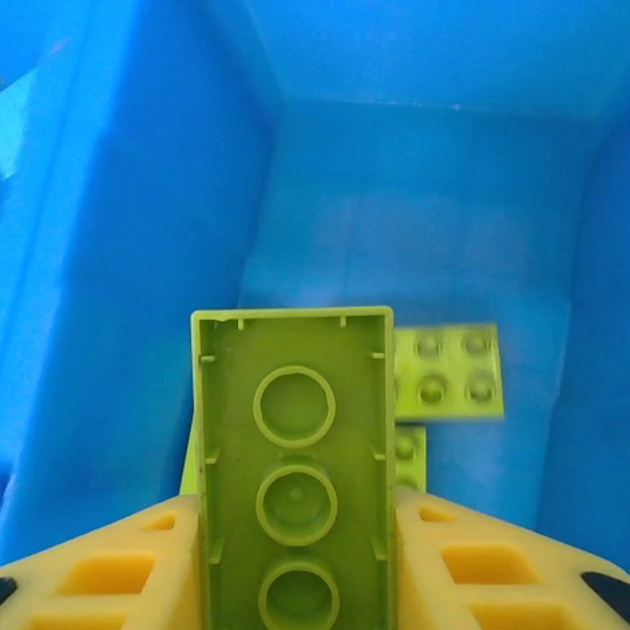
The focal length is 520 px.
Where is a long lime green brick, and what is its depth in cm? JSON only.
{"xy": [293, 384], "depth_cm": 8.3}
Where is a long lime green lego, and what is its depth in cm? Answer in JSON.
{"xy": [447, 364], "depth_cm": 18.0}
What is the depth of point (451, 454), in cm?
19.3
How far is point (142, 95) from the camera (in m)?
0.132
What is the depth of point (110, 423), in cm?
14.1
